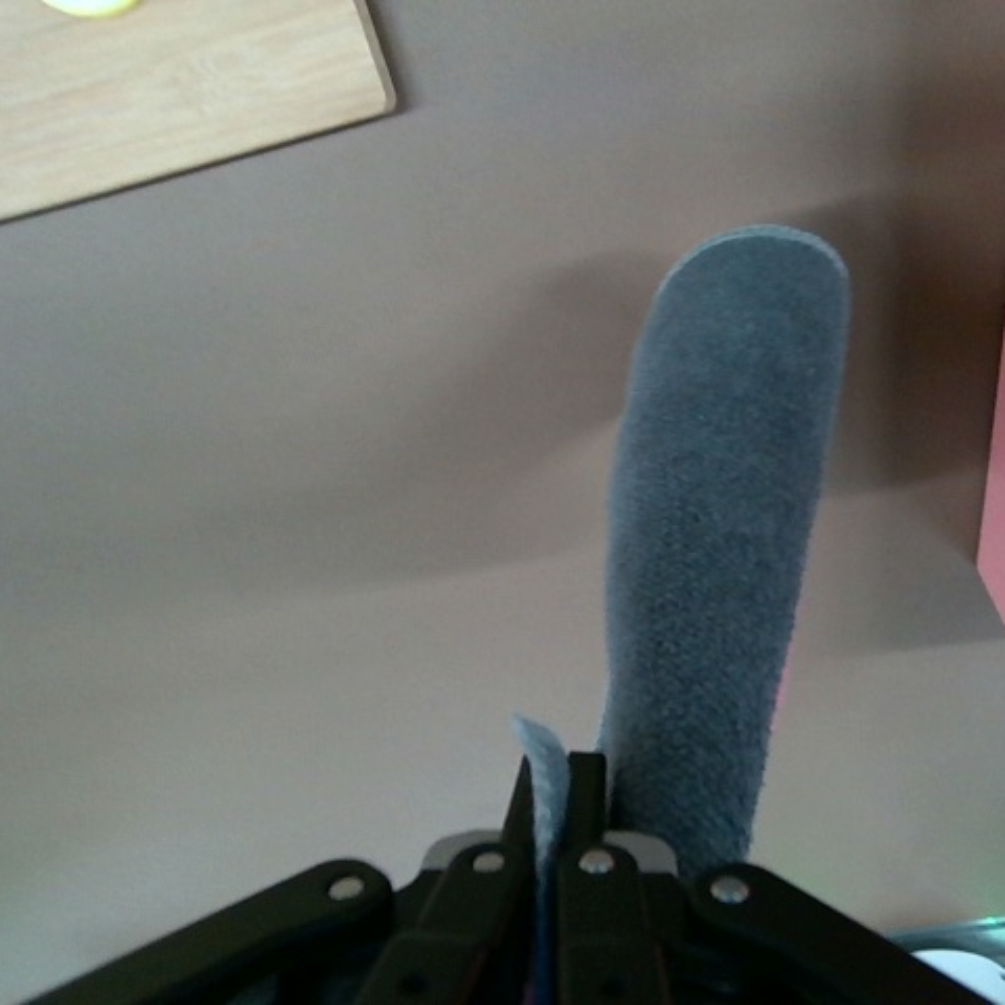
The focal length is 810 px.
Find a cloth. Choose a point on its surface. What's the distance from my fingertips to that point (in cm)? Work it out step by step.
Where the fingertips would meet: pixel (567, 800), depth ≈ 16.4 cm
Cloth: pixel (725, 526), depth ≈ 17.6 cm
Ahead = object depth − fingertip depth = 17.6 − 16.4 = 1.2 cm
Right of the fingertips ≈ 3.3 cm
Down from the fingertips ≈ -5.5 cm
Straight-line distance = √(ahead² + right² + down²) = √(1.2² + 3.3² + (-5.5)²) = 6.5 cm
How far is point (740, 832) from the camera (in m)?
0.151
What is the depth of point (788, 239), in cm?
21.9
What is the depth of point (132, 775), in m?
0.509
